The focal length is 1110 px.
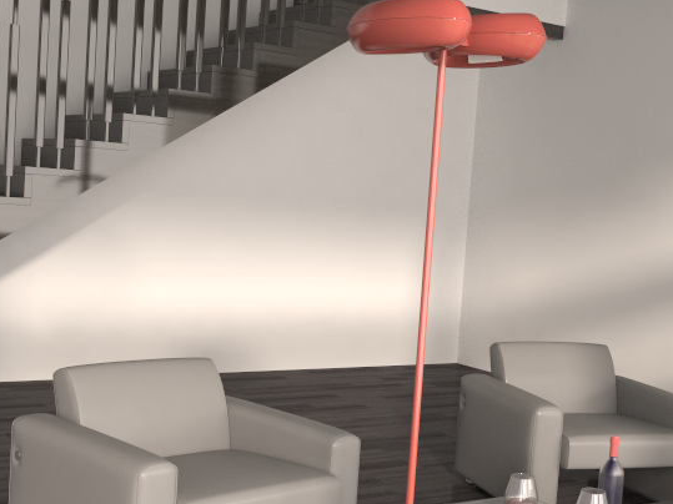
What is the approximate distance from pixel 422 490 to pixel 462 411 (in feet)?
1.51

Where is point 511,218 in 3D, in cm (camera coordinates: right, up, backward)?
(142, 27, -889)

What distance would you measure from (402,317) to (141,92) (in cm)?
305

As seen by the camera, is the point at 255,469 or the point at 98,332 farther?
the point at 98,332

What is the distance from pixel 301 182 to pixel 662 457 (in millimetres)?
4235

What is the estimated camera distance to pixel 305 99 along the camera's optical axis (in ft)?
27.6

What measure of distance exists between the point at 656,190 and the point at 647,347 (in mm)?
1107

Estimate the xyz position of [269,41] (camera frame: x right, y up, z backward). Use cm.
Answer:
(-44, 140, -746)

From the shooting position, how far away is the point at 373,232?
8860 millimetres

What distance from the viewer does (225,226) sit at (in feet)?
26.8

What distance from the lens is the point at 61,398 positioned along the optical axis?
404cm

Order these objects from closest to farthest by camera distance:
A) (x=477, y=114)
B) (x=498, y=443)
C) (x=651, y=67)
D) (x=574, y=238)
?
(x=498, y=443) < (x=651, y=67) < (x=574, y=238) < (x=477, y=114)

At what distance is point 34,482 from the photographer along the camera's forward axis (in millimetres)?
3865

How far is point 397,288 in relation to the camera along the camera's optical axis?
9.04 meters

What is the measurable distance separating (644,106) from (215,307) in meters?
3.41

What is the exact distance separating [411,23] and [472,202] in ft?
24.1

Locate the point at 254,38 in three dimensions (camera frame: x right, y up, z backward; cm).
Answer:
(-55, 145, -764)

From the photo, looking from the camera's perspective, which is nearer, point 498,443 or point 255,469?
point 255,469

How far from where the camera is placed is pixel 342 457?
13.0ft

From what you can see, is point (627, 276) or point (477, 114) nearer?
point (627, 276)

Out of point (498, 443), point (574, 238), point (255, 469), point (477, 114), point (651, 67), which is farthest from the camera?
point (477, 114)

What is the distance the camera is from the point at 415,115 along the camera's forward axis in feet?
29.5

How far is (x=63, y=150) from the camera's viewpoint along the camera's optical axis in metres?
6.67
